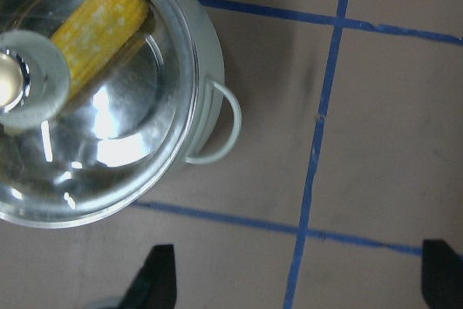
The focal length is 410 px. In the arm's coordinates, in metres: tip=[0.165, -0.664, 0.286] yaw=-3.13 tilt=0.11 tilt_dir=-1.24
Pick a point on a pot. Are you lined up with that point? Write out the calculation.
Pot: pixel (105, 91)
Where the gripper would land: (287, 155)
Error right in the image: about -0.177 m
Error up in the image: about 0.072 m
Image right, in the arm's axes = (cos(yaw), sin(yaw)) = (cos(-3.13), sin(-3.13)) = (-1.000, -0.012)
Image up, in the arm's axes = (-sin(yaw), cos(yaw)) = (0.012, -1.000)
Move = error right * image right + error up * image up = -0.177 * (-1.000, -0.012) + 0.072 * (0.012, -1.000) = (0.178, -0.070) m
New position = tip + move = (0.165, -0.664) + (0.178, -0.070) = (0.343, -0.734) m
Length of the move = sqrt(0.178^2 + (-0.070)^2) = 0.191 m
Lined up (within 0.02 m)? 0.191 >= 0.02, so no
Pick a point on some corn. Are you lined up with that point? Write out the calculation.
Corn: pixel (112, 12)
Where the gripper would land: (287, 155)
Error right in the image: about -0.149 m
Error up in the image: about 0.138 m
Image right, in the arm's axes = (cos(yaw), sin(yaw)) = (cos(-3.13), sin(-3.13)) = (-1.000, -0.012)
Image up, in the arm's axes = (-sin(yaw), cos(yaw)) = (0.012, -1.000)
Move = error right * image right + error up * image up = -0.149 * (-1.000, -0.012) + 0.138 * (0.012, -1.000) = (0.151, -0.136) m
New position = tip + move = (0.165, -0.664) + (0.151, -0.136) = (0.316, -0.800) m
Length of the move = sqrt(0.151^2 + (-0.136)^2) = 0.203 m
Lined up (within 0.02 m)? 0.203 >= 0.02, so no
